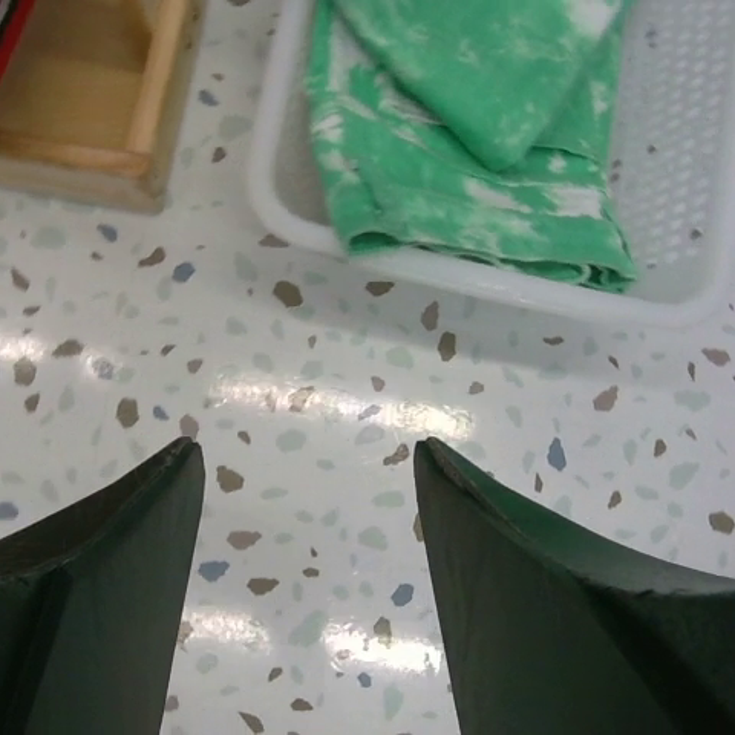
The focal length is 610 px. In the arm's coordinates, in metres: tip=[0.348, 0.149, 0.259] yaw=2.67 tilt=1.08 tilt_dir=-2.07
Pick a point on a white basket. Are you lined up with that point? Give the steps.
White basket: pixel (692, 52)
Spot straight below the gripper: (288, 480)
Offset right in the picture ≈ 0.247 m
Offset up in the picture ≈ 0.261 m
Picture right, in the arm's axes = (cos(yaw), sin(yaw)) = (cos(2.67), sin(2.67)) = (-0.891, 0.454)
Picture up, in the arm's axes = (-sin(yaw), cos(yaw)) = (-0.454, -0.891)
Move = offset right * picture right + offset up * picture up = 0.247 * (-0.891, 0.454) + 0.261 * (-0.454, -0.891) = (-0.339, -0.120) m
New position = tip + move = (0.348, 0.149) + (-0.339, -0.120) = (0.009, 0.029) m
Distance to move = sqrt((-0.339)^2 + (-0.120)^2) = 0.360 m
Lined up (within 0.02 m)? 0.360 >= 0.02, so no
